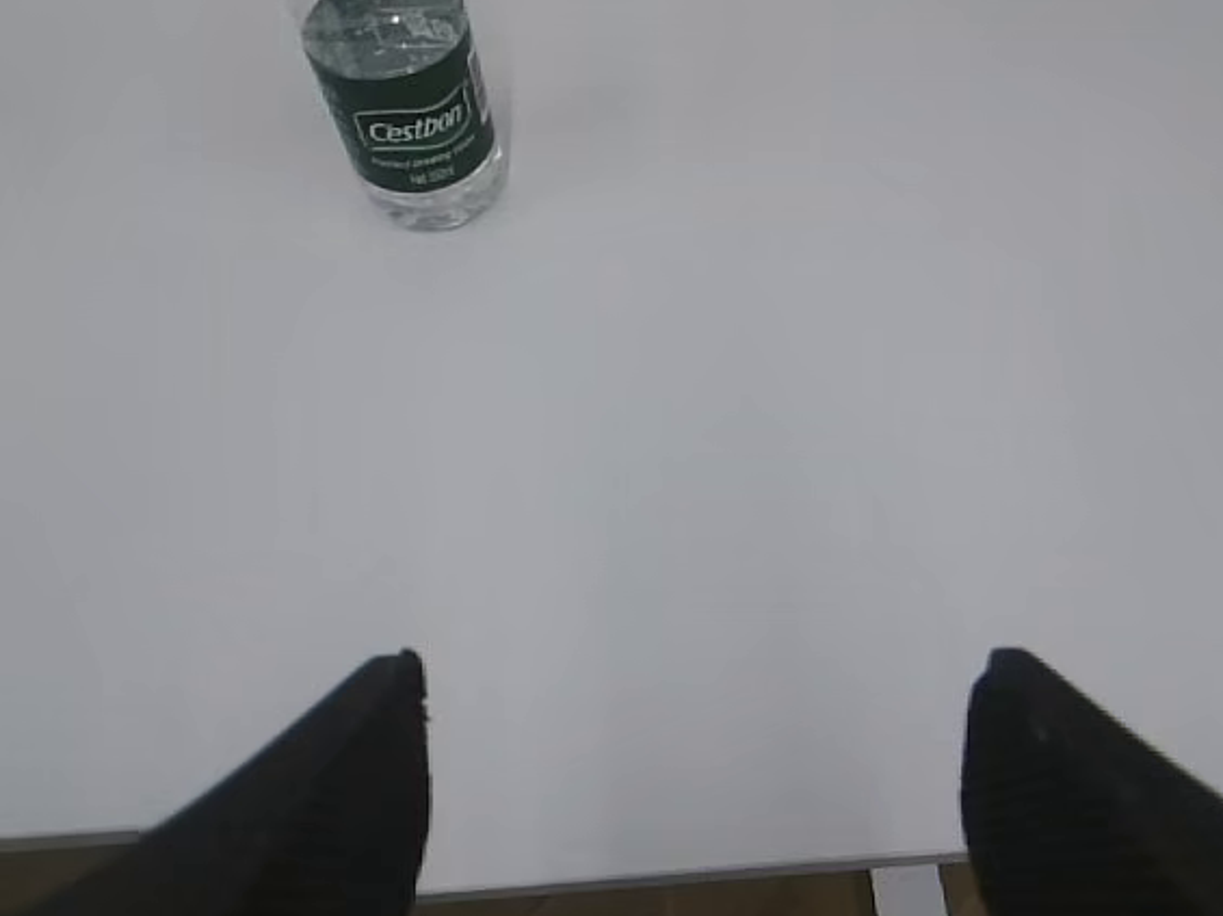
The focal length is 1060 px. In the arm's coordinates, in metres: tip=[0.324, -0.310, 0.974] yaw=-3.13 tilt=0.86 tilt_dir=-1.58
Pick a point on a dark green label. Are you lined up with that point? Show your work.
Dark green label: pixel (416, 133)
Where the gripper would land if lowered vertically: (664, 855)
Gap right in the image ≈ -0.089 m
Gap up in the image ≈ 0.246 m
Image right, in the arm's axes = (cos(yaw), sin(yaw)) = (cos(-3.13), sin(-3.13)) = (-1.000, -0.012)
Image up, in the arm's axes = (-sin(yaw), cos(yaw)) = (0.012, -1.000)
Move = gap right * image right + gap up * image up = -0.089 * (-1.000, -0.012) + 0.246 * (0.012, -1.000) = (0.092, -0.245) m
New position = tip + move = (0.324, -0.310) + (0.092, -0.245) = (0.416, -0.555) m
Distance to move = sqrt(0.092^2 + (-0.245)^2) = 0.262 m
Lined up (within 0.02 m)? 0.262 >= 0.02, so no
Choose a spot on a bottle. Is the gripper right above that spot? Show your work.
Bottle: pixel (386, 46)
Where the gripper would land if lowered vertically: (664, 855)
Gap right in the image ≈ -0.093 m
Gap up in the image ≈ 0.255 m
Image right, in the arm's axes = (cos(yaw), sin(yaw)) = (cos(-3.13), sin(-3.13)) = (-1.000, -0.012)
Image up, in the arm's axes = (-sin(yaw), cos(yaw)) = (0.012, -1.000)
Move = gap right * image right + gap up * image up = -0.093 * (-1.000, -0.012) + 0.255 * (0.012, -1.000) = (0.096, -0.254) m
New position = tip + move = (0.324, -0.310) + (0.096, -0.254) = (0.420, -0.564) m
Distance to move = sqrt(0.096^2 + (-0.254)^2) = 0.272 m
Lined up (within 0.02 m)? 0.272 >= 0.02, so no
